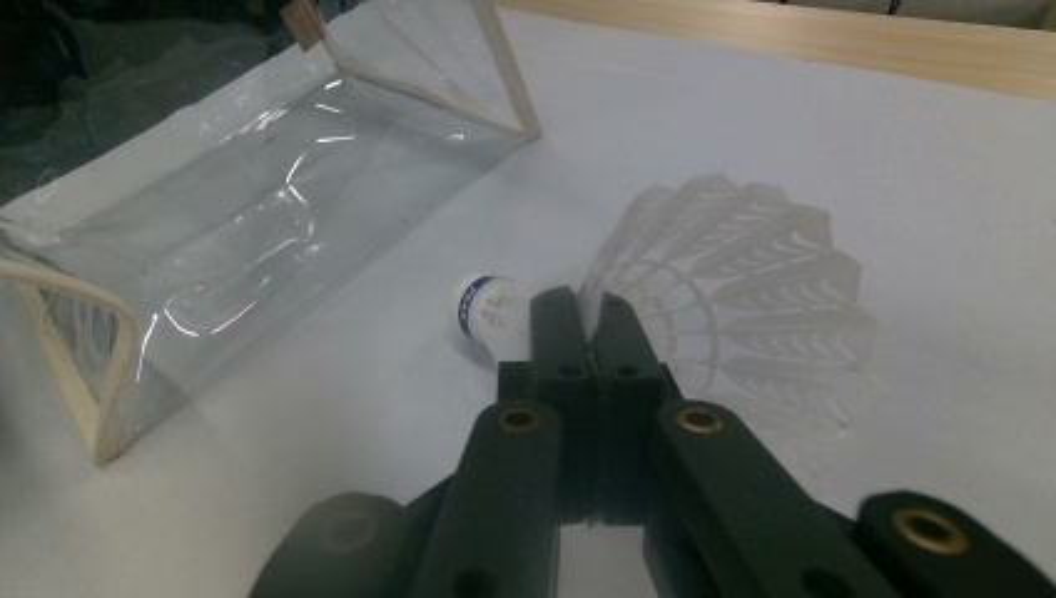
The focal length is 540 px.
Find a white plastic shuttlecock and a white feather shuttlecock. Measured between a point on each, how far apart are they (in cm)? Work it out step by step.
White plastic shuttlecock: pixel (489, 305), depth ≈ 18.8 cm
White feather shuttlecock: pixel (728, 267), depth ≈ 16.2 cm
Difference across the image ≈ 7.4 cm
Depth difference = 18.8 - 16.2 = 2.6 cm
Total distance = sqrt(difference across the image^2 + depth difference^2) = sqrt(7.4^2 + 2.6^2) = 7.8 cm
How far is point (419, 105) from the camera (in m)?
0.344
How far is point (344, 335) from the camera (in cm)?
23.0
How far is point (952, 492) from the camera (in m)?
0.143
